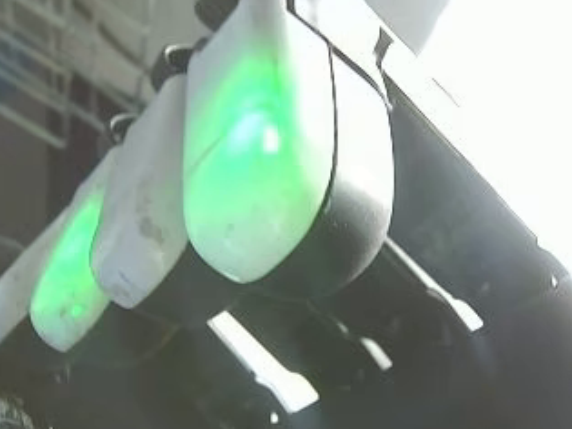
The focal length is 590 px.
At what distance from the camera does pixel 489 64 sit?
0.418 metres

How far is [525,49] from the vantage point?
403 millimetres

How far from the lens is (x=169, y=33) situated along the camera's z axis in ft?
1.575

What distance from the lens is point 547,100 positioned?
0.423 m

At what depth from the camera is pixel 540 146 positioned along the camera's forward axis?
450 mm
